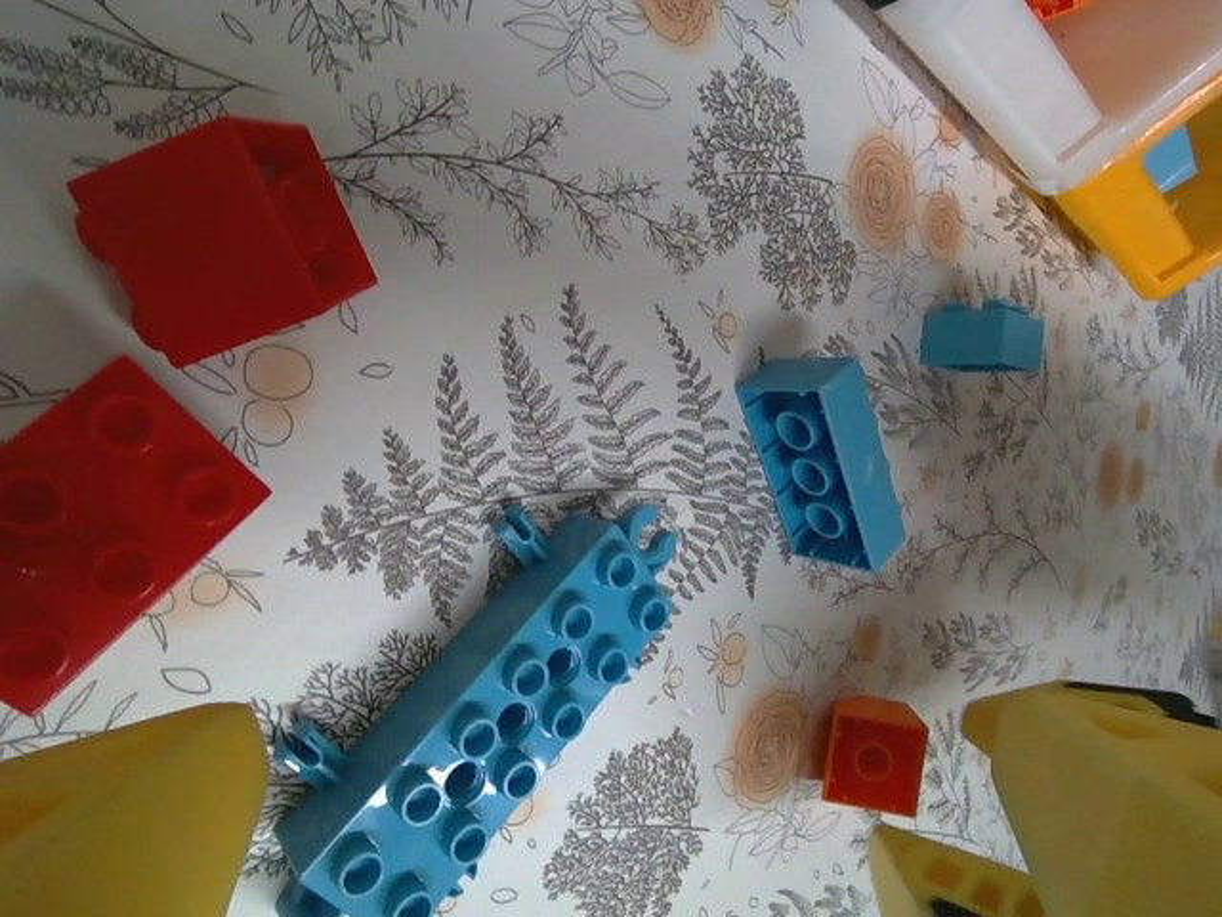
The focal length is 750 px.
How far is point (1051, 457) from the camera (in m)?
0.365
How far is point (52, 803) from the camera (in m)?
0.070
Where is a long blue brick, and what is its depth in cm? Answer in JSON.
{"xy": [401, 816], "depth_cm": 14.5}
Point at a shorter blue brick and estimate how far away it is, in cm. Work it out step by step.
Pixel: (812, 425)
Endpoints: (794, 359), (848, 564)
Apparent span = sqrt((848 - 794)^2 + (564 - 359)^2) = 212 px
True span ≈ 6.6 cm
Distance = focal length * true span / apparent span = 750 * 6.6 / 212 = 23.3 cm
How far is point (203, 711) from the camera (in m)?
0.085
